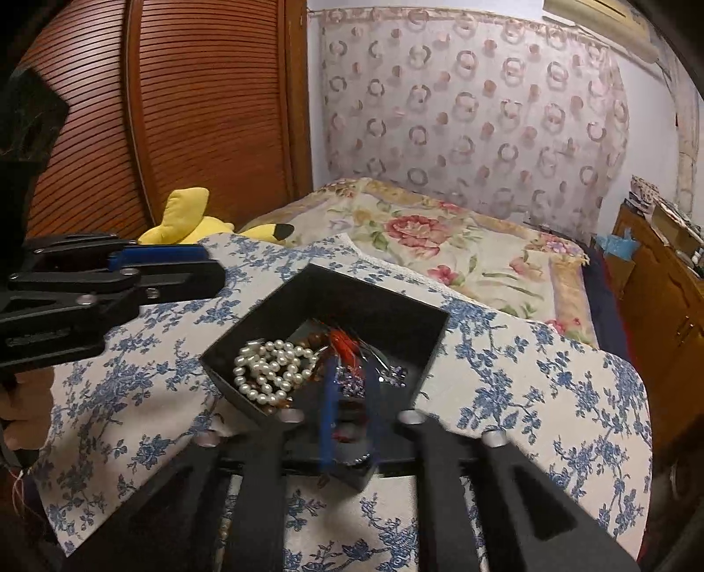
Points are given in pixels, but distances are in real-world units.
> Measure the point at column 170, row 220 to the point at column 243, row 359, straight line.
about 51.3 cm
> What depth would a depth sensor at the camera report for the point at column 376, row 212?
about 114.1 cm
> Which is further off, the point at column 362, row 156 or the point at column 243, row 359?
the point at column 362, row 156
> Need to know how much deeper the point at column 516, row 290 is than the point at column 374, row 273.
about 40.7 cm
